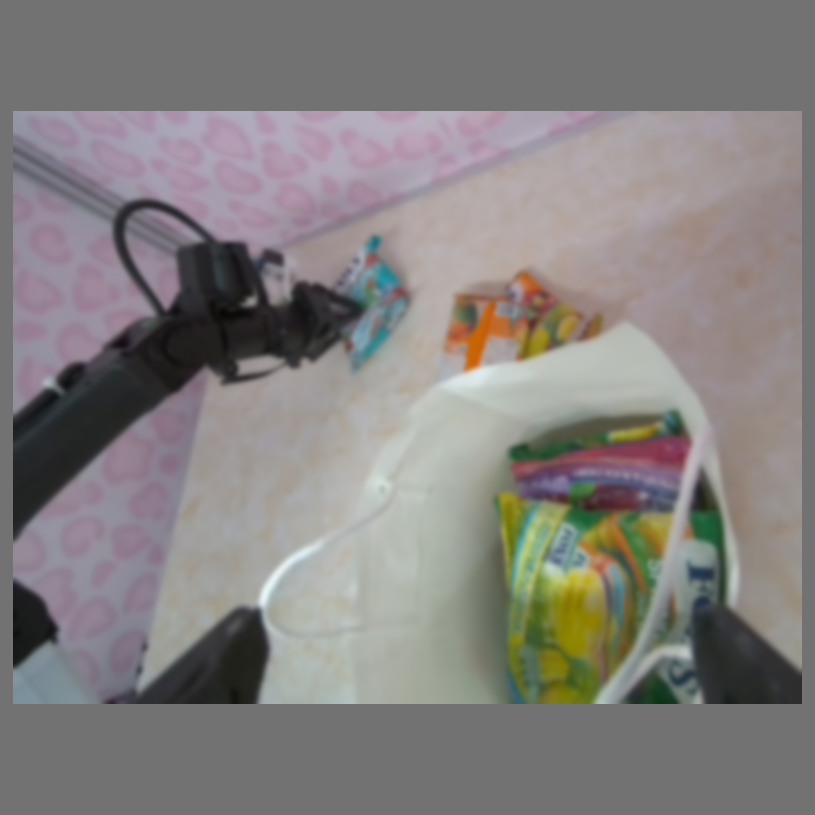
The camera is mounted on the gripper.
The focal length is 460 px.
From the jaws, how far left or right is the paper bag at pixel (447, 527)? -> Left by 1.7cm
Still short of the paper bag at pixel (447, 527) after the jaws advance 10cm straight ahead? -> Yep
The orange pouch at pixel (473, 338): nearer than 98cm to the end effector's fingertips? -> Yep
